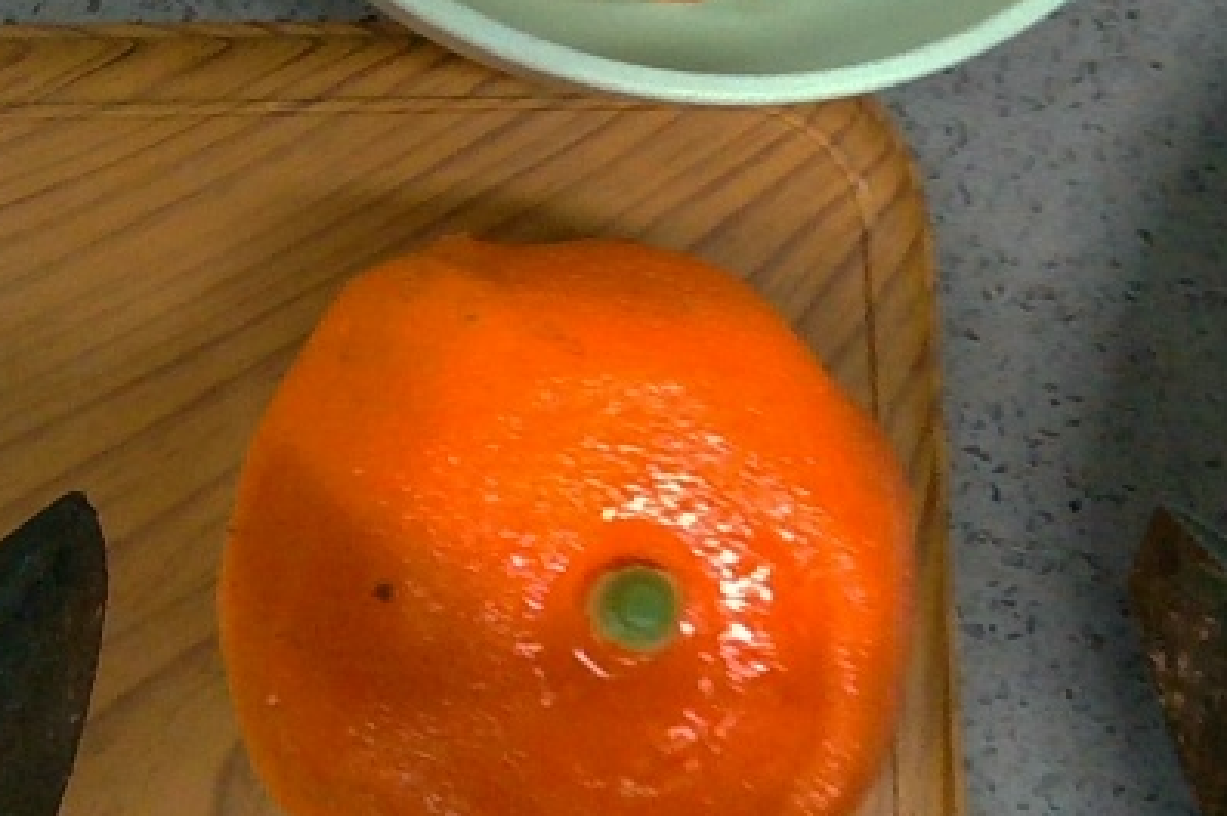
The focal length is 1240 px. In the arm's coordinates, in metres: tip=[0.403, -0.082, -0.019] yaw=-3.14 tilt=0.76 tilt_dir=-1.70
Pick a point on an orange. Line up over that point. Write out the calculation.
Orange: pixel (570, 573)
Going straight down, the gripper lands at: (606, 547)
Gap right in the picture ≈ -0.003 m
Gap up in the picture ≈ -0.002 m
Picture right, in the arm's axes = (cos(yaw), sin(yaw)) = (cos(-3.14), sin(-3.14)) = (-1.000, -0.002)
Picture up, in the arm's axes = (-sin(yaw), cos(yaw)) = (0.002, -1.000)
Move = gap right * picture right + gap up * picture up = -0.003 * (-1.000, -0.002) + (-0.002) * (0.002, -1.000) = (0.003, 0.002) m
Goal = tip + move = (0.403, -0.082) + (0.003, 0.002) = (0.406, -0.080) m
Length of the move = sqrt(0.003^2 + 0.002^2) = 0.004 m
Already lined up (within 0.02 m)? 0.004 < 0.02, so yes
